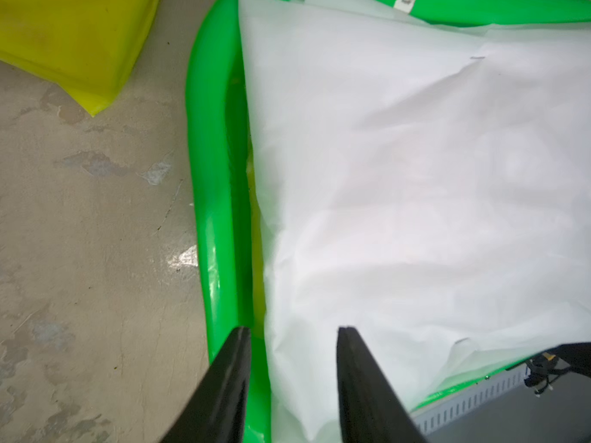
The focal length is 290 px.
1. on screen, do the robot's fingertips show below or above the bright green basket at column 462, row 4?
The robot's fingertips appear below the bright green basket at column 462, row 4 in the image.
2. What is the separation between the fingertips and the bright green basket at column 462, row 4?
16.9 centimetres, roughly.
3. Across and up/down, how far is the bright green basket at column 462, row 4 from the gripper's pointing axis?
It's 8.5 centimetres right and 9.7 centimetres up in the gripper's frame.
